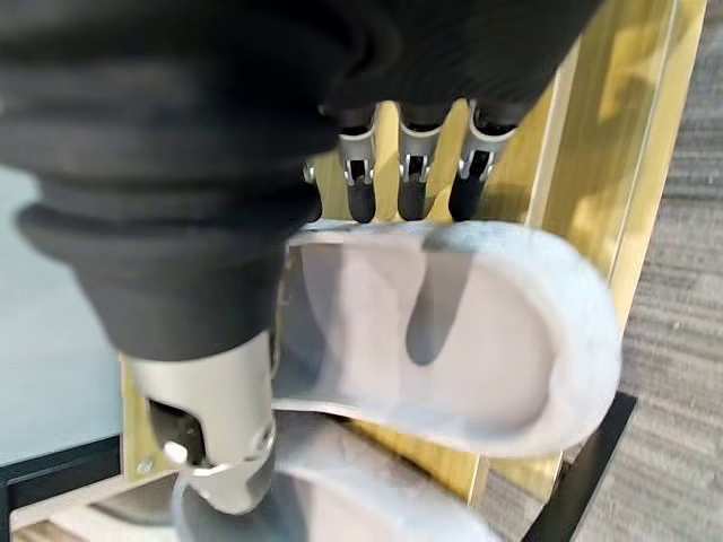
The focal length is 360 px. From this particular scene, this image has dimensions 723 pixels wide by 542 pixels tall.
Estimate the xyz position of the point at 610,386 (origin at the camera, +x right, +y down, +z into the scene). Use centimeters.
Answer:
(8.7, 3.2, 11.6)

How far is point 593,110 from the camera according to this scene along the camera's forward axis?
18.6cm

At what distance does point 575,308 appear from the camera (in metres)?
0.123

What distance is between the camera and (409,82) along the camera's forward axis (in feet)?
0.207

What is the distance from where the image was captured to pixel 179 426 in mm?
66

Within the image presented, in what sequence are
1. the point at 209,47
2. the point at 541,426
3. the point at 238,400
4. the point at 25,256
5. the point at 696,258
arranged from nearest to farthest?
the point at 209,47, the point at 238,400, the point at 541,426, the point at 25,256, the point at 696,258

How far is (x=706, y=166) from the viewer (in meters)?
0.410

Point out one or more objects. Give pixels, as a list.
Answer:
- inner grey slipper [475,329]

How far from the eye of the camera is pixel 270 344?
7.4cm

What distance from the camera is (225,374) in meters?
0.066

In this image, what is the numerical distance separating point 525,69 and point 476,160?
71 millimetres

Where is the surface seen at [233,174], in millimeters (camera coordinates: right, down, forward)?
(-15, -15, 47)

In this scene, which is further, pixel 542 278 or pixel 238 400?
pixel 542 278

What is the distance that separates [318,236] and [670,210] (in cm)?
50.2

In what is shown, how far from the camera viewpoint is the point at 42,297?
183 mm

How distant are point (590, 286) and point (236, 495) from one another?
0.131 meters

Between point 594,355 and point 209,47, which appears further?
point 594,355

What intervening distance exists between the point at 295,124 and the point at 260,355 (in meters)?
0.043
